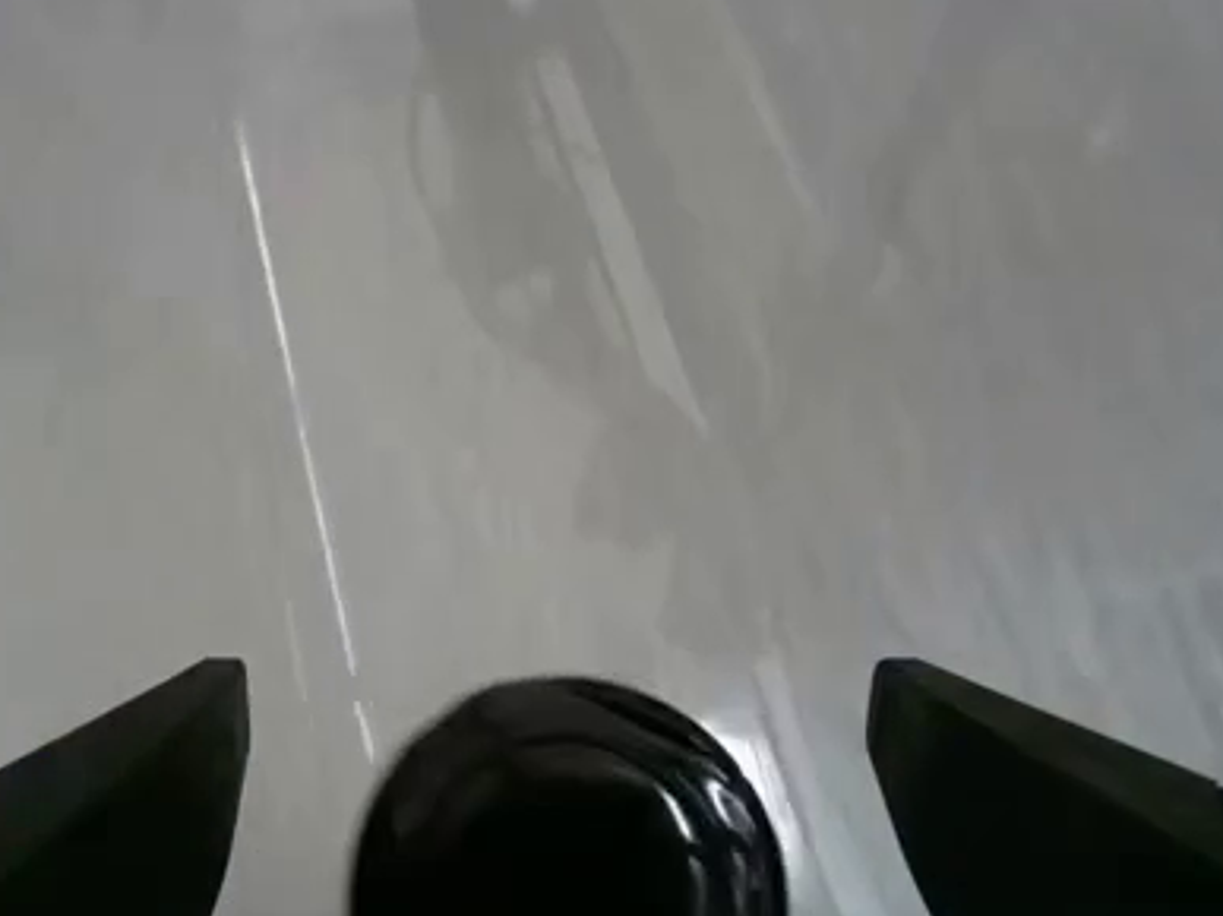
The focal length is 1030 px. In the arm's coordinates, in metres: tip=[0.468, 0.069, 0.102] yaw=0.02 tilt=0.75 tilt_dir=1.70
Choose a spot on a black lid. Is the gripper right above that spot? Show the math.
Black lid: pixel (570, 873)
Spot straight below the gripper: (564, 699)
Gap right in the picture ≈ 0.000 m
Gap up in the picture ≈ -0.018 m
Picture right, in the arm's axes = (cos(yaw), sin(yaw)) = (cos(0.02), sin(0.02)) = (1.000, 0.020)
Picture up, in the arm's axes = (-sin(yaw), cos(yaw)) = (-0.020, 1.000)
Move = gap right × picture right + gap up × picture up = 0.000 × (1.000, 0.020) + (-0.018) × (-0.020, 1.000) = (0.000, -0.018) m
Target = tip + move = (0.468, 0.069) + (0.000, -0.018) = (0.468, 0.051) m
Distance to move = √(0.000² + (-0.018)²) = 0.018 m
Lined up (within 0.02 m)? 0.018 < 0.02, so yes
